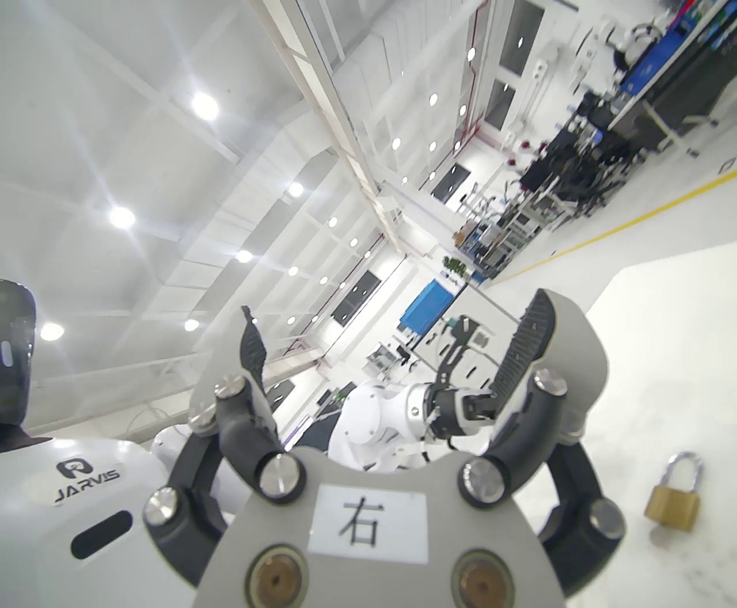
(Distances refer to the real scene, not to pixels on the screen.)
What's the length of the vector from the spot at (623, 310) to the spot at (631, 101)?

9.7 feet.

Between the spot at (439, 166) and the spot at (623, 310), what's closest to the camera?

The spot at (623, 310).

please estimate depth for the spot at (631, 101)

7.3 feet.

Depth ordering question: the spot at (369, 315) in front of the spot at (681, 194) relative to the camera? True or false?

False.

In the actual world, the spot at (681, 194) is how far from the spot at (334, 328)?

19.5 feet.

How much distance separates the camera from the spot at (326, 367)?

20.6 feet.

